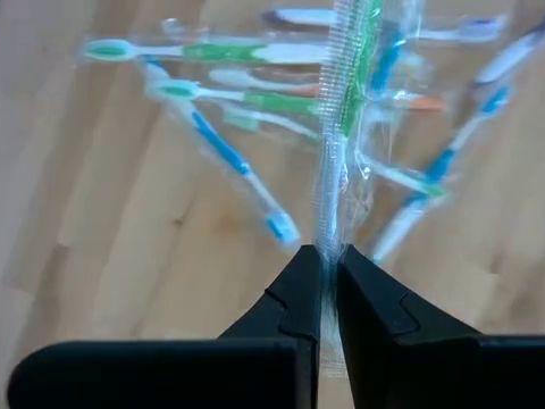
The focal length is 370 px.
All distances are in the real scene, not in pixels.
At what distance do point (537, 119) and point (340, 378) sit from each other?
0.275m

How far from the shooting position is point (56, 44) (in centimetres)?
28.5

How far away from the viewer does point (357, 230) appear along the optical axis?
0.975 feet

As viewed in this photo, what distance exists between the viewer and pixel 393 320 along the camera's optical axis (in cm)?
6.4

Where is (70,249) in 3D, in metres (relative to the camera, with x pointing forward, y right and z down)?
(0.301, -0.157, 0.035)

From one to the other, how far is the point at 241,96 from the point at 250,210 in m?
0.089

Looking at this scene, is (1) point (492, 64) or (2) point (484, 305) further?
(2) point (484, 305)

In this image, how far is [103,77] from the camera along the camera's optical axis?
0.288 metres

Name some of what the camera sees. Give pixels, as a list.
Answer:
- clear-wrapped toothbrush (326, 243)

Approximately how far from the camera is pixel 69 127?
0.957 ft

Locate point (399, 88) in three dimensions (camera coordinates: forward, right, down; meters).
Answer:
(0.285, 0.100, -0.092)

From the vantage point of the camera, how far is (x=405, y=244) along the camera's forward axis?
0.302 meters

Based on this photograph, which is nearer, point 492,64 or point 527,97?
point 492,64

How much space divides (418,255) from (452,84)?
0.142 metres

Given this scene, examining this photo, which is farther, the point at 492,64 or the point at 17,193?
the point at 17,193

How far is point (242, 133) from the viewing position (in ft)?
0.952

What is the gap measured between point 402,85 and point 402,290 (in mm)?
250

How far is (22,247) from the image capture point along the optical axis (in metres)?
0.301
